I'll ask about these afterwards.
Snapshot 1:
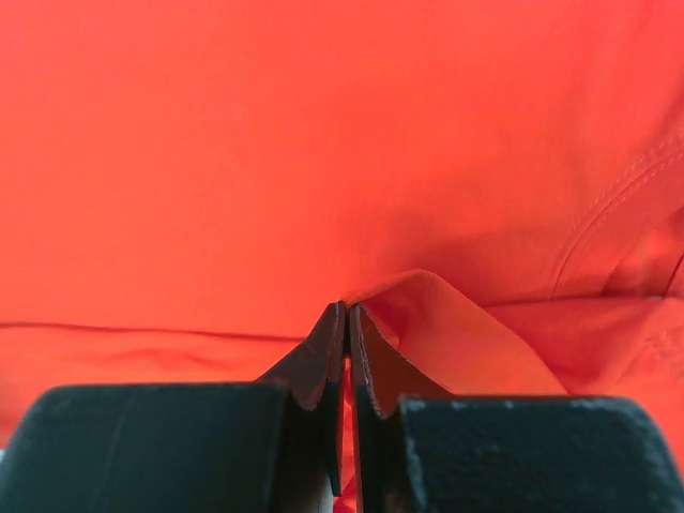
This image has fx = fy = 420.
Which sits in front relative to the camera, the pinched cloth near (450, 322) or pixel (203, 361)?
pinched cloth near (450, 322)
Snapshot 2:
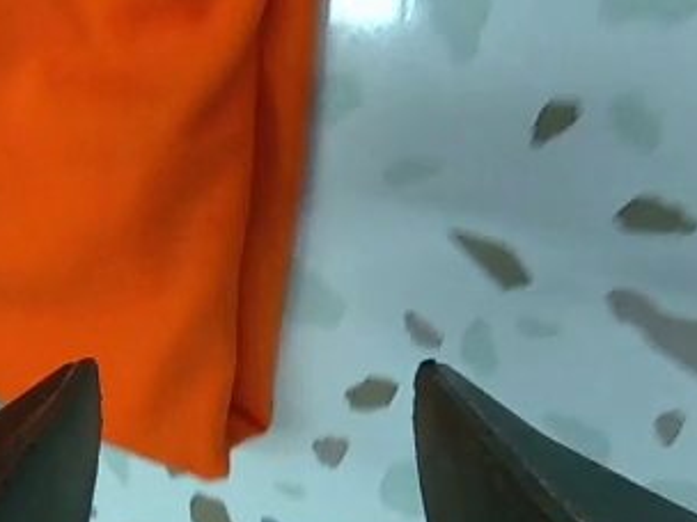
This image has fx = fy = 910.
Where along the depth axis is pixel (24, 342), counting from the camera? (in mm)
214
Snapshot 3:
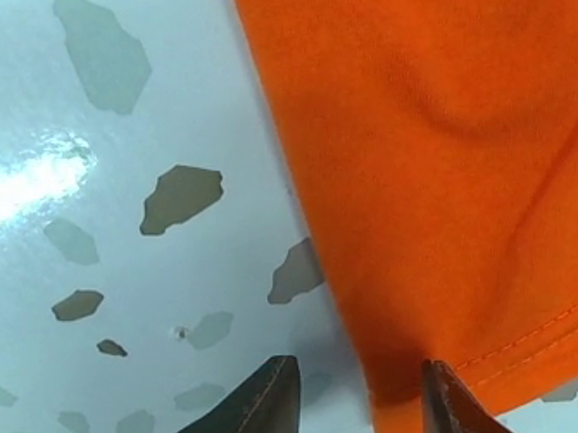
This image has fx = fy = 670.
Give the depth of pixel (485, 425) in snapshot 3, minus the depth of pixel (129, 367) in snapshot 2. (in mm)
-110
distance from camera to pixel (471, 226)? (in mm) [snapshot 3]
142
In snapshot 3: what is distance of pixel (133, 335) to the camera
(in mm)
149
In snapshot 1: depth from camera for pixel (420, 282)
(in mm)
192
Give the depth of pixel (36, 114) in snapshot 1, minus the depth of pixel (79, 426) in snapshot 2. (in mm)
96
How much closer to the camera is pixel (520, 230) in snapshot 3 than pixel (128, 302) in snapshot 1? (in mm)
112
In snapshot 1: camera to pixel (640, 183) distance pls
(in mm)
160
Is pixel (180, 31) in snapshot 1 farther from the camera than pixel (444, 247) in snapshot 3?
Yes.
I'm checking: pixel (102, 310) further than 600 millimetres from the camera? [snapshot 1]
No.
